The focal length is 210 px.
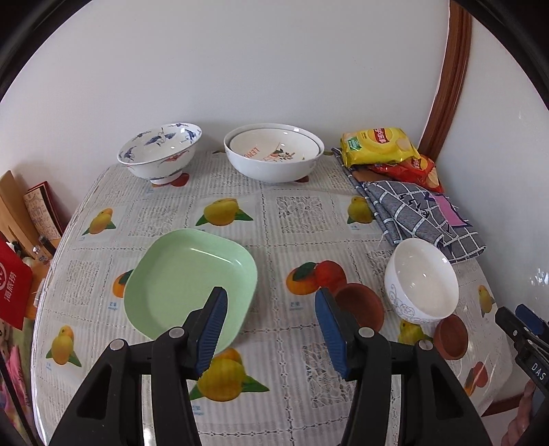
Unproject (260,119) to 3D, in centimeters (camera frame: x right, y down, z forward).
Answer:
(-2.6, -28.5, 44.8)

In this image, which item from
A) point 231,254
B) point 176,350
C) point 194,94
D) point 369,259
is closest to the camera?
point 176,350

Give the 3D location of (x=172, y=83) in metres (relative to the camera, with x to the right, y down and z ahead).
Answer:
(-0.221, -0.348, 0.338)

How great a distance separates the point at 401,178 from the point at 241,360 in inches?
19.43

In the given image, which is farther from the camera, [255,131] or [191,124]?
[255,131]

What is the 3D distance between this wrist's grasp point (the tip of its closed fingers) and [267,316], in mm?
119

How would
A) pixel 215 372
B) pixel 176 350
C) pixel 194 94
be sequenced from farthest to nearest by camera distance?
pixel 194 94
pixel 215 372
pixel 176 350

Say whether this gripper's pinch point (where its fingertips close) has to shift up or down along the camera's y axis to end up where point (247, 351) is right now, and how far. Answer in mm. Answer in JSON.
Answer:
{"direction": "down", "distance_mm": 88}

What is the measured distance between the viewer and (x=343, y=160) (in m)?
0.468

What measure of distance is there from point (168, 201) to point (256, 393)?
1.092 feet

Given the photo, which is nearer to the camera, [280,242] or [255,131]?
[280,242]

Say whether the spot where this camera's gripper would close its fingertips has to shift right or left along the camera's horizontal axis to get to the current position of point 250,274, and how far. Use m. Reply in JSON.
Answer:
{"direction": "left", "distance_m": 0.022}

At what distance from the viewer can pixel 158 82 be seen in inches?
12.83

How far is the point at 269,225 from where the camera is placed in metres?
0.325

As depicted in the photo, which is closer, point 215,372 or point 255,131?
point 215,372

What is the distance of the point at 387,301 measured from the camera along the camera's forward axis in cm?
25.3

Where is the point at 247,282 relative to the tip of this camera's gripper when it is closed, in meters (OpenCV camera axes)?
(-0.026, 0.014, 0.102)

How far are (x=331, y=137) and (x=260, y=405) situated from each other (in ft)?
1.911

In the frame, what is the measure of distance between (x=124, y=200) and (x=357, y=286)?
43.3cm

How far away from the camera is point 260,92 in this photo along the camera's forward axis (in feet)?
1.300

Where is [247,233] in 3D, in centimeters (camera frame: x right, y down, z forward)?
(-3.4, -0.8, 31.2)

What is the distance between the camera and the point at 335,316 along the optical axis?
0.286ft

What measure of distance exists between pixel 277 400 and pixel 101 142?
0.660m

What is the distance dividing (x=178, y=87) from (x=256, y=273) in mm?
442

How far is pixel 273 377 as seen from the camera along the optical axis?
0.623 feet

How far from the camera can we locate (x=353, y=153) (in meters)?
0.410

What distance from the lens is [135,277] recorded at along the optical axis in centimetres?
20.8
